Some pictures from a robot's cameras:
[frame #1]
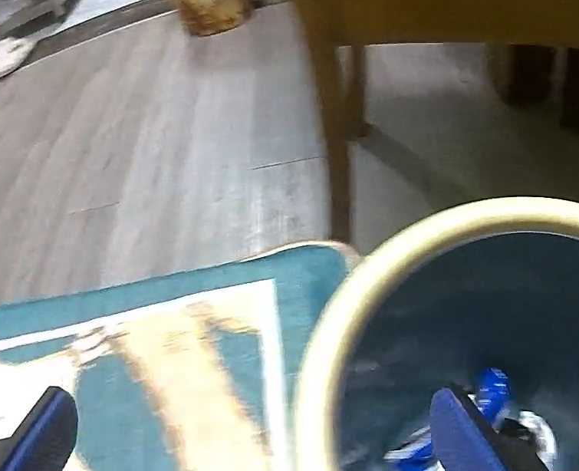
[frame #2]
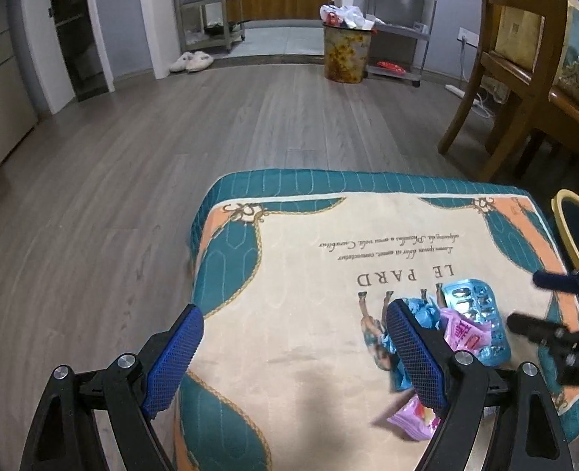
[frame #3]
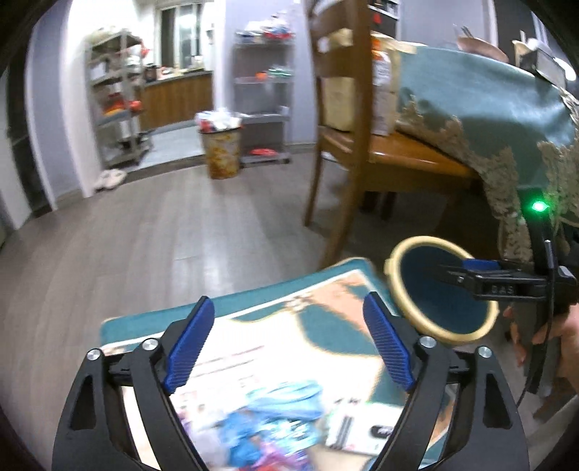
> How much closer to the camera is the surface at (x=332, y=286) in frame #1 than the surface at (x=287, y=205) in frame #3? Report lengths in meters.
0.701
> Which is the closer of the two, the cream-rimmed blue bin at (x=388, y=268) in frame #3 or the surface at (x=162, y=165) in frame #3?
cream-rimmed blue bin at (x=388, y=268) in frame #3
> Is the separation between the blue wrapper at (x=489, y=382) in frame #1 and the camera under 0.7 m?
Yes.
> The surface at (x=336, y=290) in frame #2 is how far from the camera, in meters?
0.230
